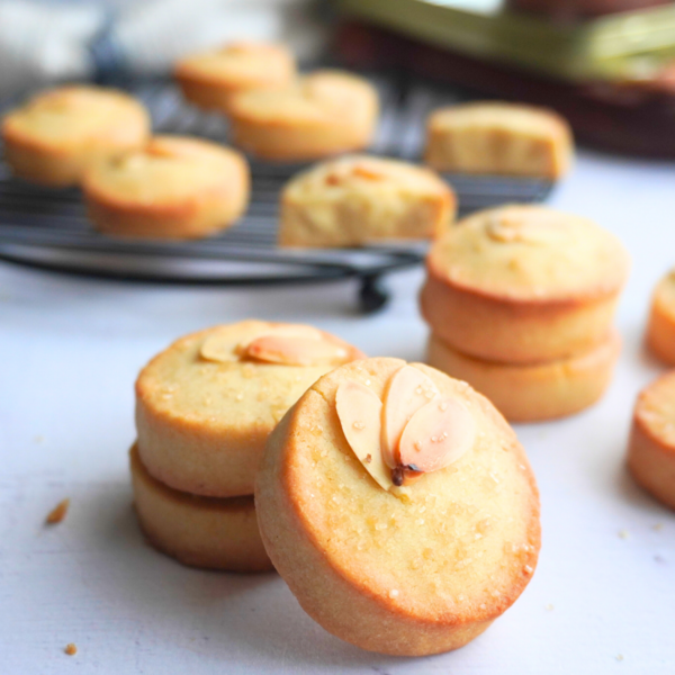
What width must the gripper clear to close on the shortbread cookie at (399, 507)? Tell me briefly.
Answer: Something like 5.0 cm.
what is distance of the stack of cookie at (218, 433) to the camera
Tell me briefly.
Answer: Roughly 21.8 cm.
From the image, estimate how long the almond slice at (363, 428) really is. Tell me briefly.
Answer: It measures roughly 1.9 cm.
